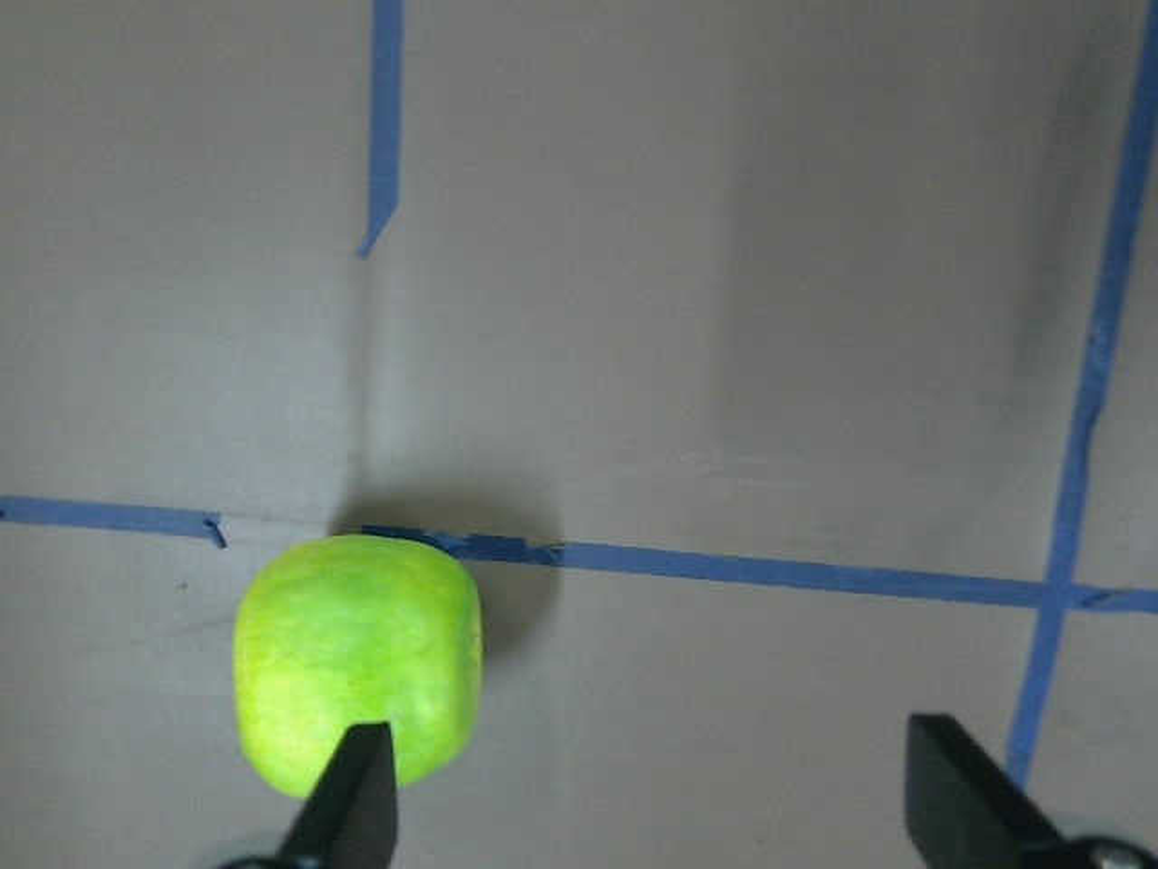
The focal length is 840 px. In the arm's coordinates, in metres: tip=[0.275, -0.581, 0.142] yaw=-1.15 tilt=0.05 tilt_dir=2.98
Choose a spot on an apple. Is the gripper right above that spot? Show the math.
Apple: pixel (359, 632)
Going straight down, the gripper lands at: (627, 536)
Gap right in the picture ≈ -0.077 m
Gap up in the picture ≈ -0.009 m
Picture right, in the arm's axes = (cos(yaw), sin(yaw)) = (cos(-1.15), sin(-1.15)) = (0.408, -0.913)
Picture up, in the arm's axes = (-sin(yaw), cos(yaw)) = (0.913, 0.408)
Move = gap right × picture right + gap up × picture up = -0.077 × (0.408, -0.913) + (-0.009) × (0.913, 0.408) = (-0.040, 0.067) m
Target = tip + move = (0.275, -0.581) + (-0.040, 0.067) = (0.235, -0.514) m
Distance to move = √((-0.040)² + 0.067²) = 0.078 m
Lined up (within 0.02 m)? 0.078 ≥ 0.02, so no
